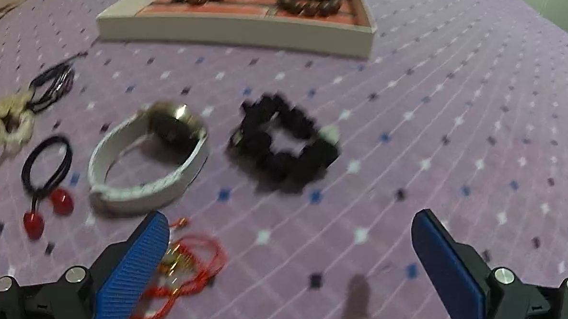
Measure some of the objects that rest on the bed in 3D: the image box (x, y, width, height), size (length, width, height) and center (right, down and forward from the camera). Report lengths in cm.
1. black scrunchie: [230, 93, 109, 94], [6.6, 5.2, 2.3], [0.0, -1.1, 18.7] cm

